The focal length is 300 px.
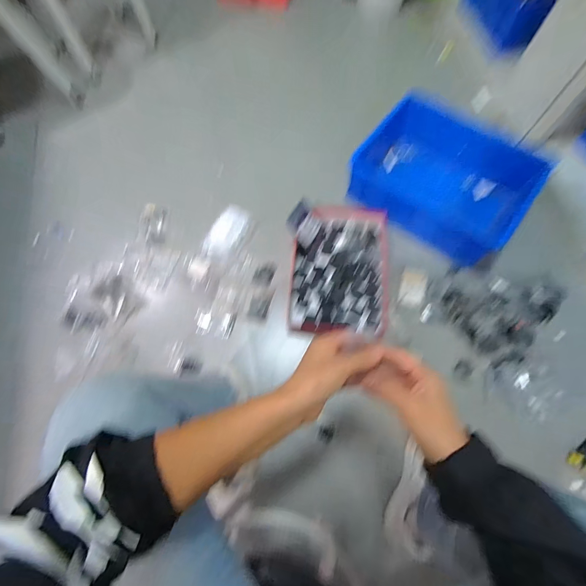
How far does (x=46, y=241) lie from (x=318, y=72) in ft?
3.987

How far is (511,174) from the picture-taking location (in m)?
0.818

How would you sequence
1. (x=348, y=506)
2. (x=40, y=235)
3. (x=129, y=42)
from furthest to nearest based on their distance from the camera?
(x=129, y=42), (x=40, y=235), (x=348, y=506)

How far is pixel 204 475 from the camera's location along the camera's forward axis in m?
0.242

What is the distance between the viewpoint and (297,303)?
77.0 centimetres

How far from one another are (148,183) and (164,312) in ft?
2.364

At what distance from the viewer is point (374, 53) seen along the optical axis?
1226mm

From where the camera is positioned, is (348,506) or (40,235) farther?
(40,235)

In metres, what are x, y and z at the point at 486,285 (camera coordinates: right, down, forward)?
(0.469, -0.019, 0.732)

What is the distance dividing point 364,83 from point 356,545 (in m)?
1.577

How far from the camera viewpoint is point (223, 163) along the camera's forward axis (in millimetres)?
1397

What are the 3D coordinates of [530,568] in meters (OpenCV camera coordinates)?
(0.170, 0.197, 0.216)

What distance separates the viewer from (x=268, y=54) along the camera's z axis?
1258 mm

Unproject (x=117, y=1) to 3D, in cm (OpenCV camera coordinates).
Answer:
(-66.3, -110.2, 114.1)

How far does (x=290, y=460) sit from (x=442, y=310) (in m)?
0.499

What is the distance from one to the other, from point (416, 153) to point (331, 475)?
86.5 cm

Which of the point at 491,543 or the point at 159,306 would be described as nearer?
the point at 491,543

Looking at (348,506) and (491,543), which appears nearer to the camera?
(491,543)

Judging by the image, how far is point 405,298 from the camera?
75.6 cm

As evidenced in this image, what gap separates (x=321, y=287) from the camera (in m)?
0.778

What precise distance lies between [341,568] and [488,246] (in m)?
0.762

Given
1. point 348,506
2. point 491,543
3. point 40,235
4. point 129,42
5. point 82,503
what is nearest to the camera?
point 82,503

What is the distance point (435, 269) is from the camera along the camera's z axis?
2.556ft
